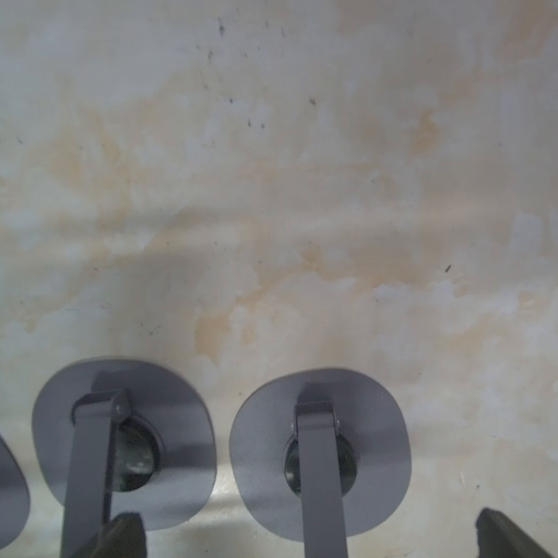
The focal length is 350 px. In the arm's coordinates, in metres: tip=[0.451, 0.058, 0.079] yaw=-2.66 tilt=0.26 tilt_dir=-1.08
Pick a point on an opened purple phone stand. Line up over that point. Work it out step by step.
Opened purple phone stand: at (375, 448)
Where the gripper would land: (314, 433)
Error right in the picture ~ 0.027 m
Error up in the picture ~ -0.017 m
Picture right, in the arm's axes = (cos(yaw), sin(yaw)) = (cos(-2.66), sin(-2.66)) = (-0.886, -0.463)
Picture up, in the arm's axes = (-sin(yaw), cos(yaw)) = (0.463, -0.886)
Move = error right * picture right + error up * picture up = 0.027 * (-0.886, -0.463) + (-0.017) * (0.463, -0.886) = (-0.032, 0.003) m
Target = tip + move = (0.451, 0.058) + (-0.032, 0.003) = (0.419, 0.061) m
Distance to move = sqrt((-0.032)**2 + 0.003**2) = 0.032 m
Lined up to begin with (within 0.02 m)? 0.032 >= 0.02, so no
